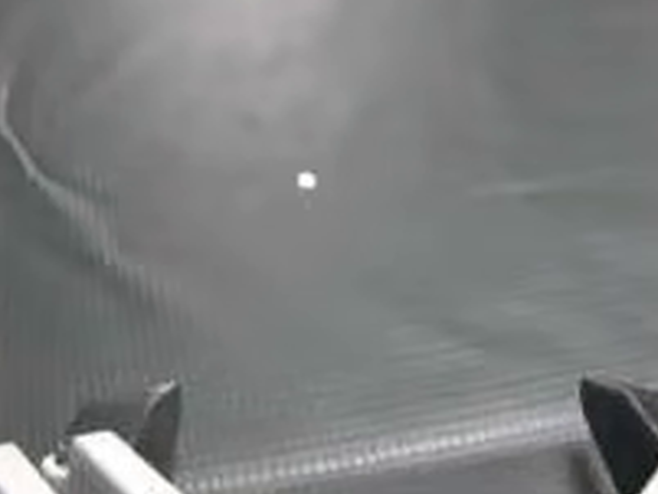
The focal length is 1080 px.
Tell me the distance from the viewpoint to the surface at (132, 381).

Around 25.9 cm.

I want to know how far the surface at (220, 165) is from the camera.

Around 32.3 cm.

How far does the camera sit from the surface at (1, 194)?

Around 31.4 cm.

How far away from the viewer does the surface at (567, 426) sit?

Around 24.6 cm.

